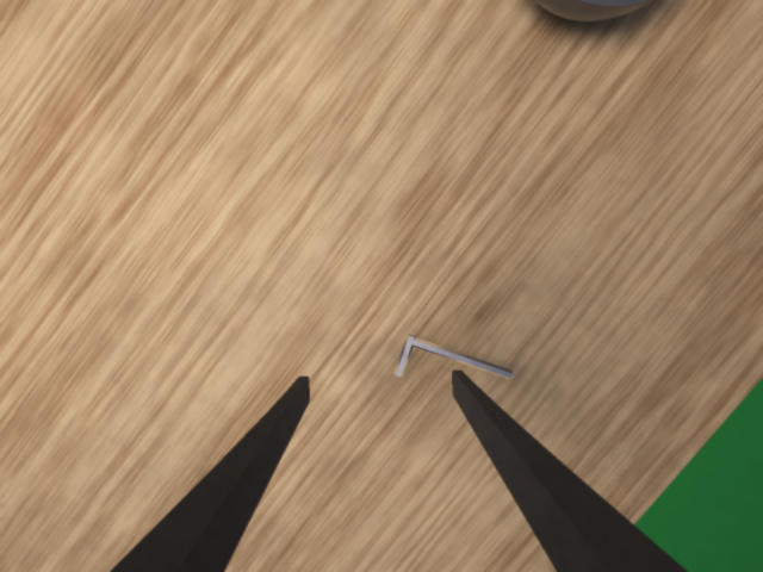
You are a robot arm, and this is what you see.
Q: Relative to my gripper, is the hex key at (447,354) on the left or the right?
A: right
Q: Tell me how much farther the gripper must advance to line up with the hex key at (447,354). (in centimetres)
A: about 5.3 centimetres
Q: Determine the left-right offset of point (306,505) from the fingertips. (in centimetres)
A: 4.8 centimetres to the left
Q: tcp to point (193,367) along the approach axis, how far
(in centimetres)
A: about 6.4 centimetres
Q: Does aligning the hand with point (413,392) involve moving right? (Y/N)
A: Y
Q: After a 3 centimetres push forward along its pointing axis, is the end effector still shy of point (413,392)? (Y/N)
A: Y
